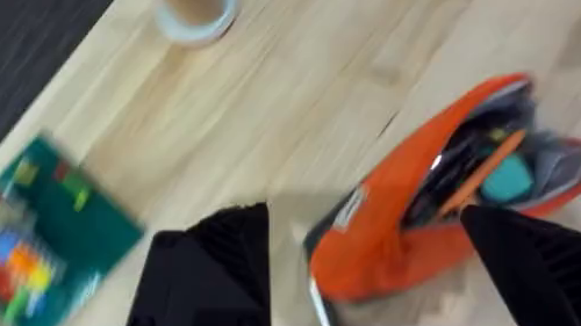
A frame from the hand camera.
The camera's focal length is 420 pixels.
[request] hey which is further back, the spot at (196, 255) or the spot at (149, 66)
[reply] The spot at (149, 66).
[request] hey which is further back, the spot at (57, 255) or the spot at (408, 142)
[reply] The spot at (57, 255).
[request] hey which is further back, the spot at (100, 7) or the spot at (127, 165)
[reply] The spot at (100, 7).
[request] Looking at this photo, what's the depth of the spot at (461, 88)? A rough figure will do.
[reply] Roughly 40 centimetres.
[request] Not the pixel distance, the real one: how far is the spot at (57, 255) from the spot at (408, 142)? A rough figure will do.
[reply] Roughly 34 centimetres.
